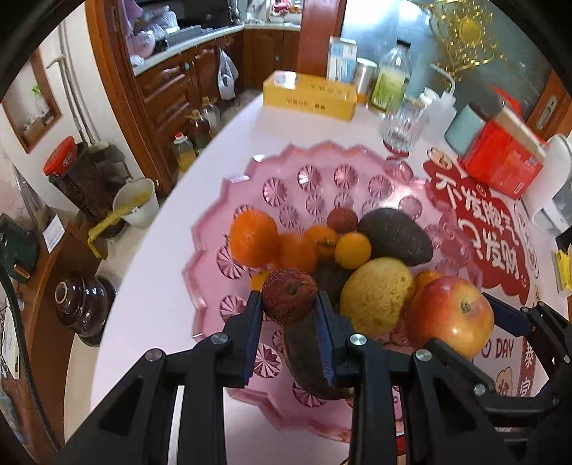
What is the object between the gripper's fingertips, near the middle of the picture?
It is a round, dark red, wrinkled fruit.

In this picture, how far from the camera is the yellow box near (309,95)? In centimeters, please. Round it. Number only.
34

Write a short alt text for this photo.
A black gripper holds a dark red wrinkled fruit above a pink bowl of assorted fruit on a white table.

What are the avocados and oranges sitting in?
A pink scalloped bowl

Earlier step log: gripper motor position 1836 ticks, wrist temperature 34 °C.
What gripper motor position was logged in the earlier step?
The gripper motor position was logged as 1836 ticks.

is the avocado near (395,235) more distant from the lens than the yellow fruit near (376,297)
Reply YES or NO.
YES

How far does the spot at pixel (338,365) sit from the spot at pixel (228,264)? In centimeters, please. Round it. Number only.
13

